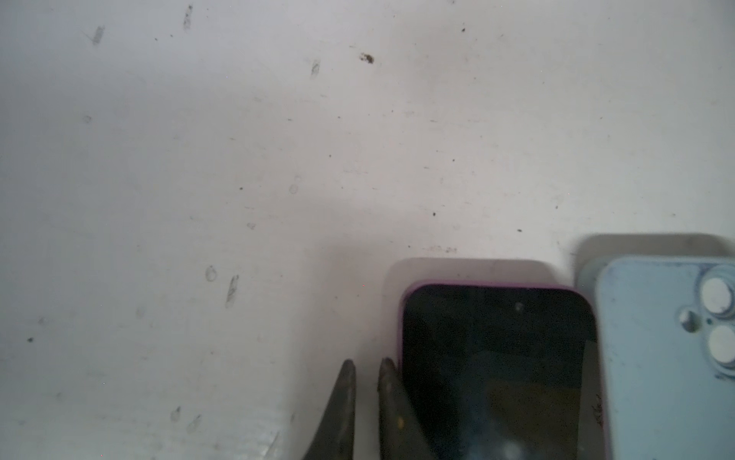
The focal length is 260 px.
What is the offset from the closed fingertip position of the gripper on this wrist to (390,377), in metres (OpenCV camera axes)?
(0.008, -0.006, -0.012)

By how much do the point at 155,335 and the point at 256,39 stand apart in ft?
0.406

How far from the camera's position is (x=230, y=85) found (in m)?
0.114

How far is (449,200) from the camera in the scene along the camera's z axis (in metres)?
0.108

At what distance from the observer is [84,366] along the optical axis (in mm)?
97

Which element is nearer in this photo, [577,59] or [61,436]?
[61,436]

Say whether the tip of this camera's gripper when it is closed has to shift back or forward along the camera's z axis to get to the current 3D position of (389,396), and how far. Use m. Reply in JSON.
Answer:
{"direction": "back", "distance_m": 0.020}

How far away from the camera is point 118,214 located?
0.105 meters

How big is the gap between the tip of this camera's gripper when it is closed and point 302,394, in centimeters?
2.5

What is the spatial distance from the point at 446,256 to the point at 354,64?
8.9cm

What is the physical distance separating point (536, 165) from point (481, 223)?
3.4cm

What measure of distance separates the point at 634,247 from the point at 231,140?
0.565ft

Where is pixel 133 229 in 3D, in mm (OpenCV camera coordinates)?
(-94, 2, 104)

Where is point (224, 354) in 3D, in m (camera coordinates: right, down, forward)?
(-0.054, 0.046, 0.099)

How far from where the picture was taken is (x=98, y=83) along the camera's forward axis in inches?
4.46

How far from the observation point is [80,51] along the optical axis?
11.5 centimetres

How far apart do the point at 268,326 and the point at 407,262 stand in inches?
2.32

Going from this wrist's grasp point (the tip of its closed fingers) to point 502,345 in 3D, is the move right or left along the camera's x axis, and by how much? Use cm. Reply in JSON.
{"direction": "right", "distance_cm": 4.9}

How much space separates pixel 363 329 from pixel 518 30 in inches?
5.67

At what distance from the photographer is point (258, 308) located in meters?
0.101

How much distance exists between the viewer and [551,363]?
0.297 feet

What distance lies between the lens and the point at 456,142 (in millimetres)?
111

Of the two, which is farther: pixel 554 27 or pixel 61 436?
pixel 554 27

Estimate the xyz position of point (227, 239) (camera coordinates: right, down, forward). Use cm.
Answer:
(-5.6, 0.6, 10.4)
